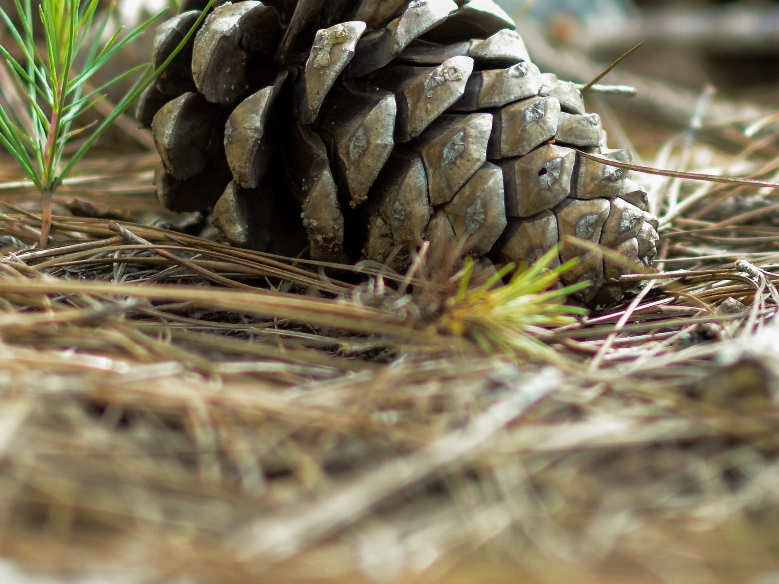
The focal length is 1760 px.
Depth estimate for the pine cone seen at (379,113), please. Tell me briefly.
30.3 cm, roughly.

